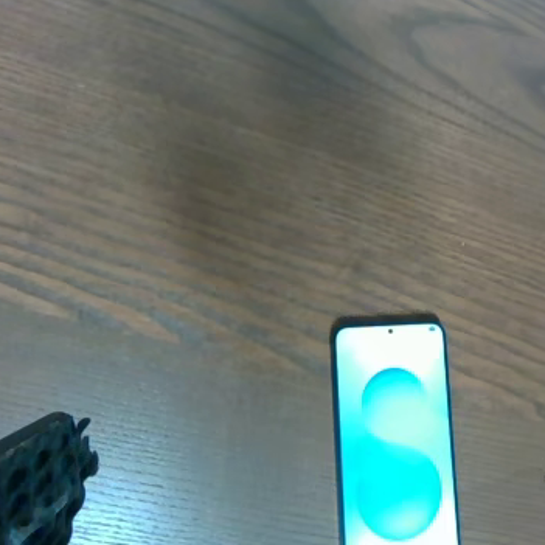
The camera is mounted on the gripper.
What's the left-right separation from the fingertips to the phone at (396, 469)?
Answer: right by 4.7 centimetres
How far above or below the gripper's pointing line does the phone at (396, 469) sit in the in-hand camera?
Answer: down by 17.3 centimetres
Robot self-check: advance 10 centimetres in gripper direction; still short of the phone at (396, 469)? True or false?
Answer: true
